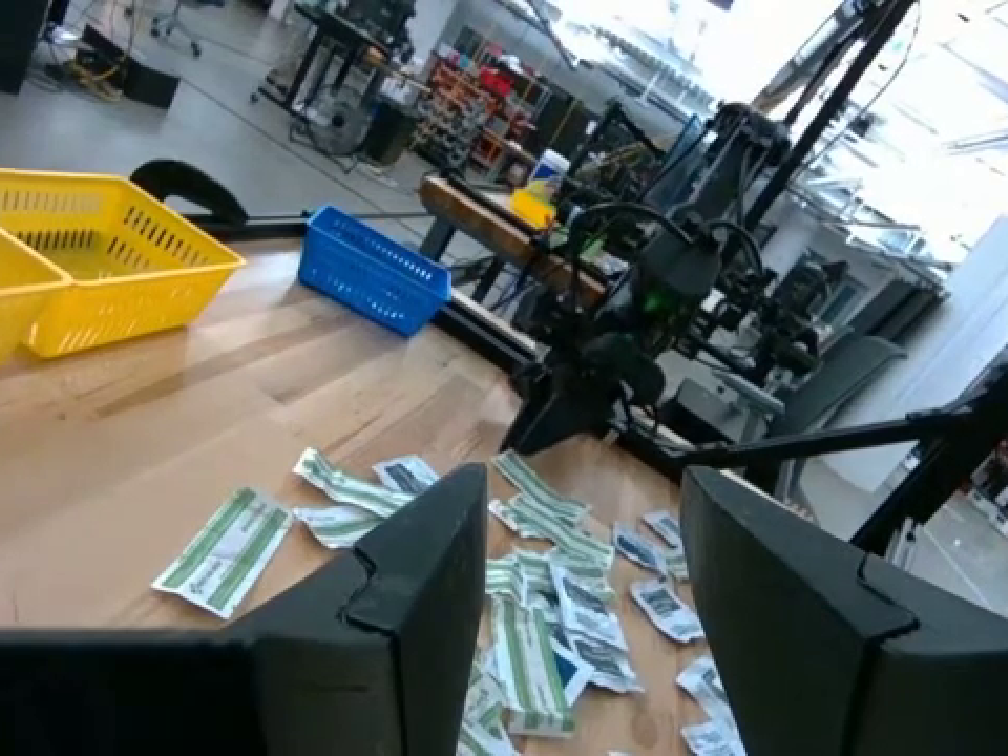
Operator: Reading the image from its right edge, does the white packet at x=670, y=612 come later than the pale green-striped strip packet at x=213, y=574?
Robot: no
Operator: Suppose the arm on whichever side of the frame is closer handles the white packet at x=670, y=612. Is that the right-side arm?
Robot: yes
